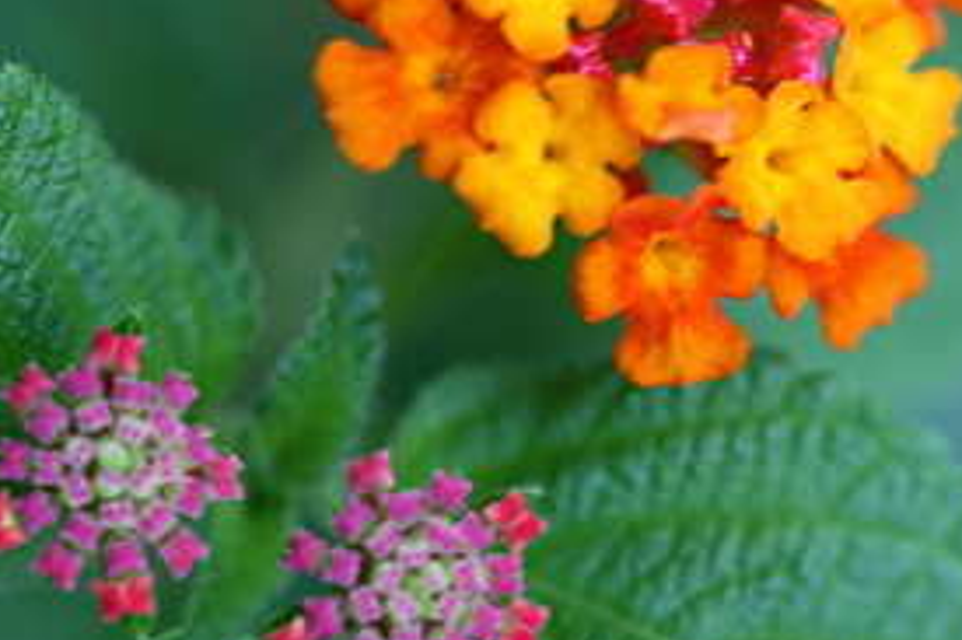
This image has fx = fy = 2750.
what is distance of the cluster of blossoms at pixel (648, 22) to the camera
Report lengths in cm.
13.4 centimeters
Can you measure the cluster of blossoms at pixel (648, 22) to the orange floret at pixel (414, 82)? Report lengths in cm.
1.3 centimeters
Tell me the distance from the viewpoint to the orange floret at pixel (414, 82). Report lengths in cm.
12.8 centimeters
Is it more than 6 centimeters from the camera to the green leaf at pixel (323, 382)?
yes
The surface at (411, 571) or the surface at (1, 610): which one is nearer the camera?
the surface at (411, 571)
From the camera, how far is the surface at (851, 498)? Report lengths in cm.
14.4 centimeters
Could you estimate how far the surface at (627, 222) is from the camera? Report lengths in cm.
12.9 centimeters
I need the actual distance from the green leaf at pixel (323, 382) to the surface at (627, 222), not the on-screen one. Report lengths in cm.
2.0 centimeters
